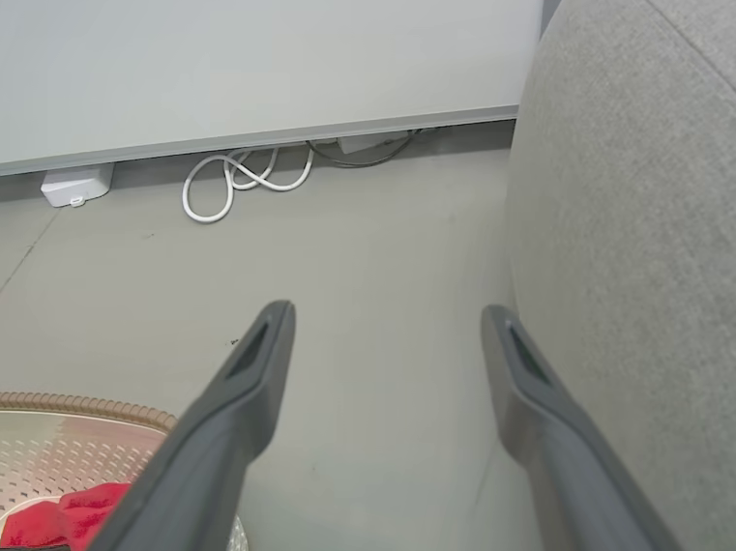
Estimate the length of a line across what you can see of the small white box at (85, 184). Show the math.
Real size ≈ 9.9 cm
Endpoints: (41, 190), (110, 182)
Size in the image = √((110 − 41)² + (190 − 182)²) = 69 px
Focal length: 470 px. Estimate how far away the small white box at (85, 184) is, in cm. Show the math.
Depth = focal length × real size ÷ size in the image = 470 × 9.9 ÷ 69 = 67.4 cm
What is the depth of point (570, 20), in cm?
27.2
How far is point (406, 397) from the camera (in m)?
0.462
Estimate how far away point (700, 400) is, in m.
0.130
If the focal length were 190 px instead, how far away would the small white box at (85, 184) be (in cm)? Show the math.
Depth = focal length × real size ÷ size in the image = 190 × 9.9 ÷ 69 = 27.3 cm
